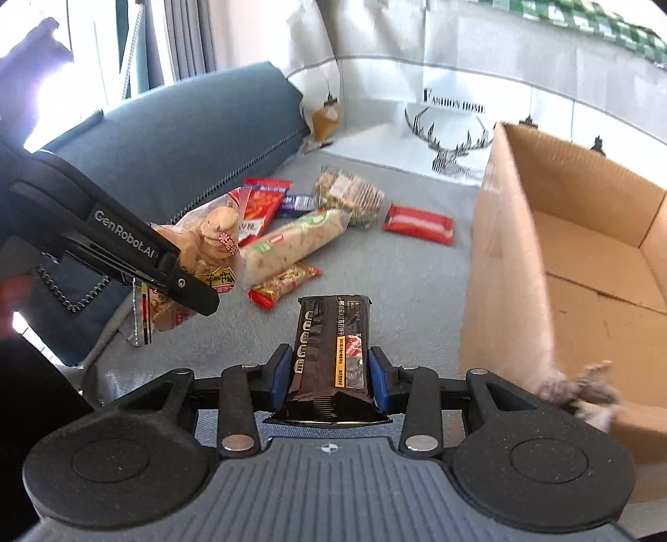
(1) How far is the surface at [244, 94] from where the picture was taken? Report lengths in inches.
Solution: roughly 14.9 in
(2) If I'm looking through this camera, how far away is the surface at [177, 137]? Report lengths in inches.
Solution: roughly 11.2 in
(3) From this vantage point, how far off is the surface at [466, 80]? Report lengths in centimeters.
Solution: roughly 46.6 cm
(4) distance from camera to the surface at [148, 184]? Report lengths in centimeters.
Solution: roughly 26.0 cm
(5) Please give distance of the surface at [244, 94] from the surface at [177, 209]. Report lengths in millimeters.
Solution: roughly 205 mm
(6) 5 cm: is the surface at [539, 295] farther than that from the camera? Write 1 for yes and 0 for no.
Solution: 1
